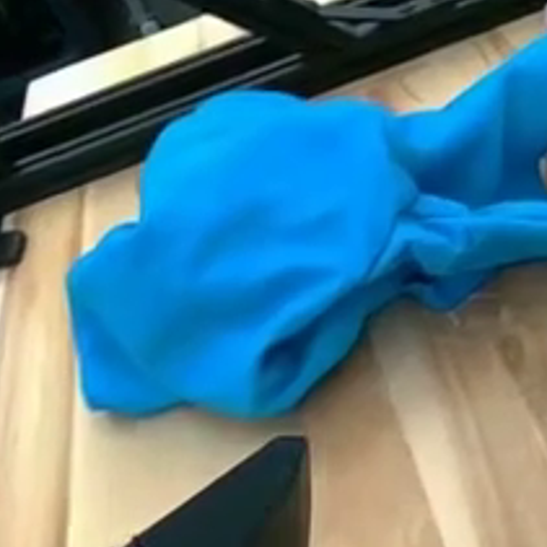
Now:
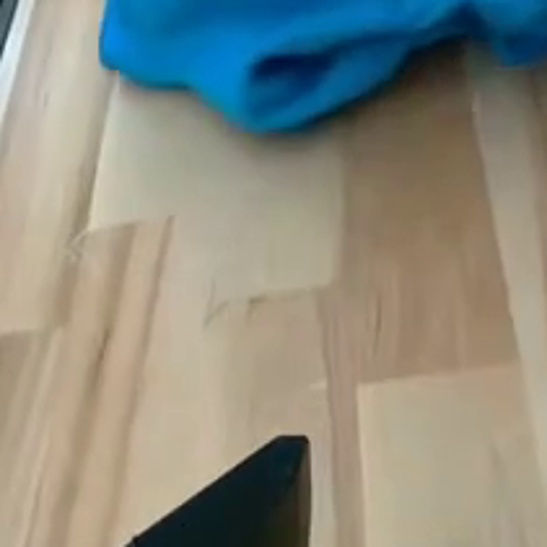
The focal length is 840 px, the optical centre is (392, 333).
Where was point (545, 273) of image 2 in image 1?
[477, 535]
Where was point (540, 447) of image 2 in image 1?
out of view
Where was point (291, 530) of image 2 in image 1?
on the gripper
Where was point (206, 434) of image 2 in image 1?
out of view
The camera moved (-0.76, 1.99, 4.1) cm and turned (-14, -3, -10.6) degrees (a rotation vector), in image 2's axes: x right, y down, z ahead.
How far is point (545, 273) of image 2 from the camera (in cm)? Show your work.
Same point in image 1: (477, 535)
Lens distortion: small
Without the rotation = (477, 535) rotated by (14, 3, 10.6) degrees = (499, 343)
Disparity in y = 343 - 273 = 70 px
Pixels from centre = 343 - 333 = 10 px
Depth = (focal length * move down - pixels from centre * move ahead) / disparity = (840 * 1.99 - 10 * 4.1) / 70 = (1671.6 - 41) / 70 = 1630.6 / 70 = 23.3 cm
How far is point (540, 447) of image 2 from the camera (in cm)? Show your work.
Same point in image 1: out of view, so can't triangulate
Depth ~ 20.3 cm
